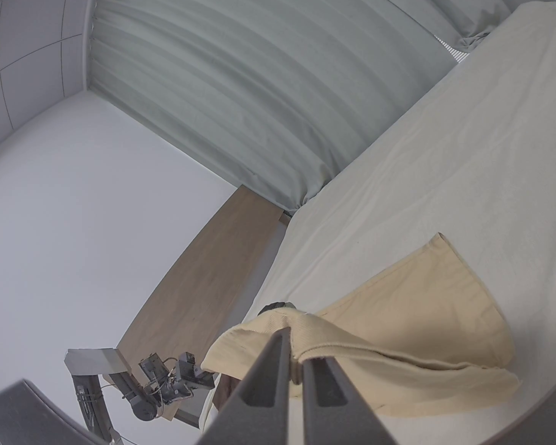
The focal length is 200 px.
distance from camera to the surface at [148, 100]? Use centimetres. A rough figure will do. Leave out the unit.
123

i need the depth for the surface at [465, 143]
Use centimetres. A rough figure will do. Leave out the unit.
32

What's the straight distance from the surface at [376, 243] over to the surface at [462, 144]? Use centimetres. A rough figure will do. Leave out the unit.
33

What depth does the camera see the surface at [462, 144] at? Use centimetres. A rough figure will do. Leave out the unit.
33

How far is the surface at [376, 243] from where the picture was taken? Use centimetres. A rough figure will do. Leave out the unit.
44

